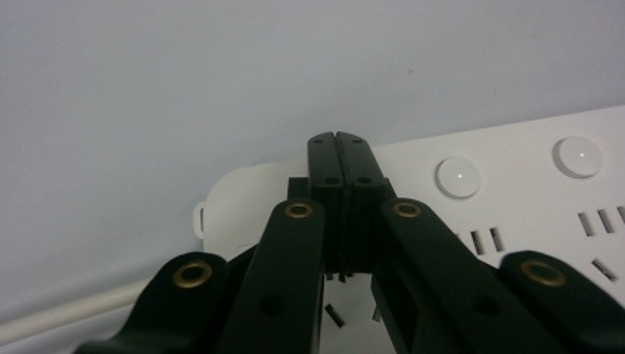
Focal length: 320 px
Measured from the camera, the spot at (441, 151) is 11.5 cm away.
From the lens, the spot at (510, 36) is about 16.7 cm away.
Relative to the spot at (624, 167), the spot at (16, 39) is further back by 7.1 cm.
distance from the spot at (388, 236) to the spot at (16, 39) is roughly 23.4 cm
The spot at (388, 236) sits 7.2 cm from the camera.
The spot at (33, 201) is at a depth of 14.9 cm.
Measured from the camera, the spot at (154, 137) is 15.7 cm away.
